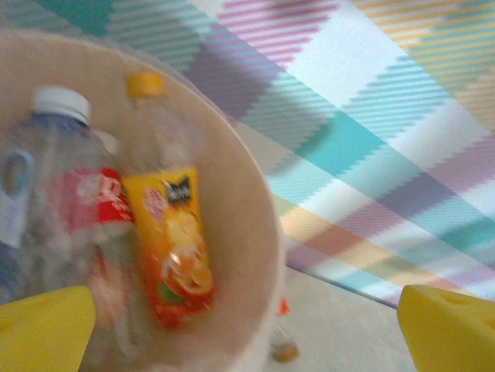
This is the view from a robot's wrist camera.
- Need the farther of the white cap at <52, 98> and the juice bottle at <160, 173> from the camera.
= juice bottle
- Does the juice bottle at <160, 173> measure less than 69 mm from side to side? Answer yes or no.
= yes
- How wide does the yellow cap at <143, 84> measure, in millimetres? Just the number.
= 19
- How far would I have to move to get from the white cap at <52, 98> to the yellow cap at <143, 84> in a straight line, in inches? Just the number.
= 2.7
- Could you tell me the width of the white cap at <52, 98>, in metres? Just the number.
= 0.017
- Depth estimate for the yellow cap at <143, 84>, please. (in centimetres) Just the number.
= 23.9
